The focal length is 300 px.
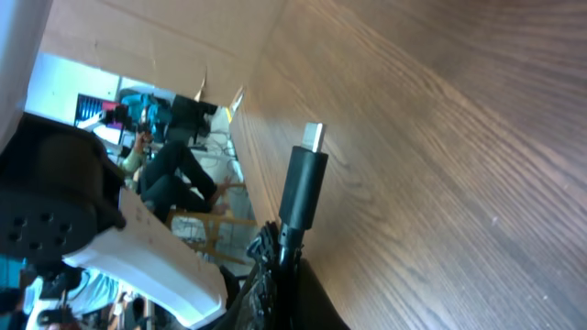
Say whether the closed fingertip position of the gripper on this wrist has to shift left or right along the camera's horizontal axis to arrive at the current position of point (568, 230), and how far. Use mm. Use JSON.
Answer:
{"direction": "right", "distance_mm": 210}

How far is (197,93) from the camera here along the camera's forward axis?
30.90 inches

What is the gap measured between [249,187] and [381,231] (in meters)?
0.381

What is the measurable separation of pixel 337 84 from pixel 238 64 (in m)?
0.383

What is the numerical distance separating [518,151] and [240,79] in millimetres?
674

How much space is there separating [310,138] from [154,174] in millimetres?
2091

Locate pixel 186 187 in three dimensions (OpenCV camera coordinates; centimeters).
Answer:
(-68.7, 15.6, 195.7)

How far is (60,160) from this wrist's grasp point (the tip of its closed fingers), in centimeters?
20.8

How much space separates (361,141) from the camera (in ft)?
1.373

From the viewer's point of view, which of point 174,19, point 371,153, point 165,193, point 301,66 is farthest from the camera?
point 165,193

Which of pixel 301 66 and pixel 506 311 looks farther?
pixel 301 66

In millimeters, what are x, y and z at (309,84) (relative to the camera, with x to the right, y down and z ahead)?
(35, -147, 556)

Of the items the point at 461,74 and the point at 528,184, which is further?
the point at 461,74

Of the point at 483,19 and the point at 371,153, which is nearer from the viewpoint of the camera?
the point at 483,19

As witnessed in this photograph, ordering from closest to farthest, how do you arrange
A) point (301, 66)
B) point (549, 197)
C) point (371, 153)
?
point (549, 197) < point (371, 153) < point (301, 66)

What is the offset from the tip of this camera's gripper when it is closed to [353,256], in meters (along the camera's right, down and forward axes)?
(0.083, 0.088, 0.300)

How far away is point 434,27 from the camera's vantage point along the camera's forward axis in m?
0.352

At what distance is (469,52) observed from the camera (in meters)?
0.311

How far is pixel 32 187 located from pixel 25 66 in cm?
7.3

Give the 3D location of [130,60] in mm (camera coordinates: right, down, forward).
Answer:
(-367, -238, 677)

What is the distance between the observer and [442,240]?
0.300 m

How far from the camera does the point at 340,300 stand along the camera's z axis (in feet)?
1.313

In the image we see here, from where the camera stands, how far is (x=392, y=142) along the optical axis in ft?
1.231

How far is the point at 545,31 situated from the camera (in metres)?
0.257

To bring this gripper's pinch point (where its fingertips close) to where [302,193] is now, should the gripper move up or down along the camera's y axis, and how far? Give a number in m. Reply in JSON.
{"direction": "up", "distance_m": 0.027}

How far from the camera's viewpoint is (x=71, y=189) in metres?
0.200

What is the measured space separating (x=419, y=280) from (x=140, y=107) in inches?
142.07
